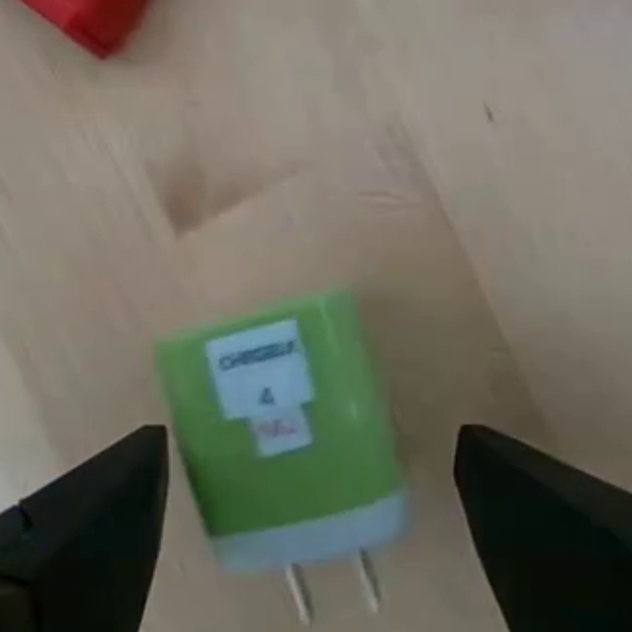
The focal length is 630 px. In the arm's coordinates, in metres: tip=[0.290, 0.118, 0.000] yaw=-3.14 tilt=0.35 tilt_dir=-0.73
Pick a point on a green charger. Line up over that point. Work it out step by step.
Green charger: at (280, 431)
Going straight down, the gripper lands at: (323, 450)
Offset right in the image ≈ -0.005 m
Offset up in the image ≈ 0.007 m
Image right, in the arm's axes = (cos(yaw), sin(yaw)) = (cos(-3.14), sin(-3.14)) = (-1.000, -0.002)
Image up, in the arm's axes = (-sin(yaw), cos(yaw)) = (0.002, -1.000)
Move = offset right · image right + offset up · image up = -0.005 · (-1.000, -0.002) + 0.007 · (0.002, -1.000) = (0.005, -0.007) m
Goal = tip + move = (0.290, 0.118) + (0.005, -0.007) = (0.295, 0.111) m
Distance to move = √(0.005² + (-0.007)²) = 0.009 m
Lined up already (within 0.02 m)? 0.009 < 0.02, so yes
